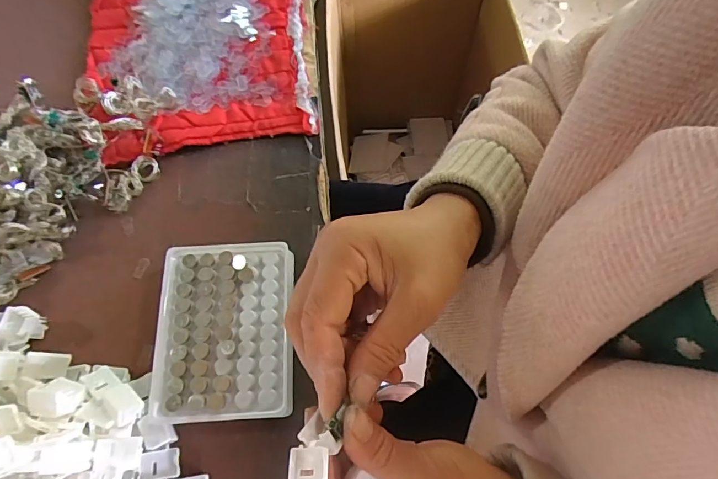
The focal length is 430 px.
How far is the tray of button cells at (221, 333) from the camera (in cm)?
33.1
